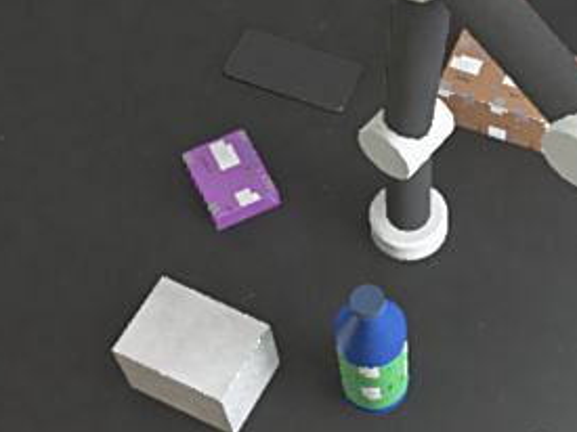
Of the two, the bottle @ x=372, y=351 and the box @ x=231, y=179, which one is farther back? the box
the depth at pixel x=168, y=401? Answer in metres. 1.31 meters
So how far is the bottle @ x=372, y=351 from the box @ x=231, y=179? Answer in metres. 0.33 meters
